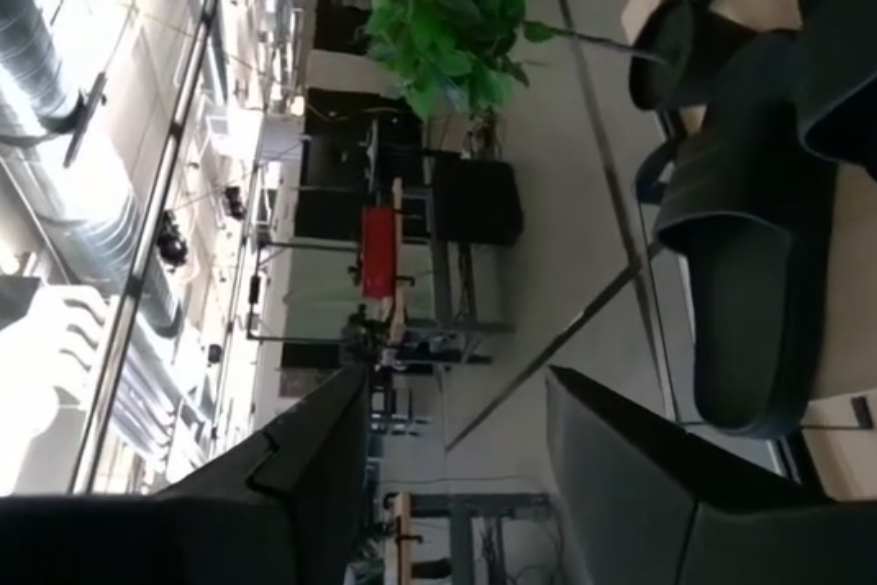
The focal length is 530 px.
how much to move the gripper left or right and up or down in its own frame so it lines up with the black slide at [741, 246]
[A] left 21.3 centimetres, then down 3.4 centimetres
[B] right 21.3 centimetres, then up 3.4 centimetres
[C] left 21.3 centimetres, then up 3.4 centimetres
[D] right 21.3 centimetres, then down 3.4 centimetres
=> D
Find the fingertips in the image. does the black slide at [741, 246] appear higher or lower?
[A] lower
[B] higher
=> B
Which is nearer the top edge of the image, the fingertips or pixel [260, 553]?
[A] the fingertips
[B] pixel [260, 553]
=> A
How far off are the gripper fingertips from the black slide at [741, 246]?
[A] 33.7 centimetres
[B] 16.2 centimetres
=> A
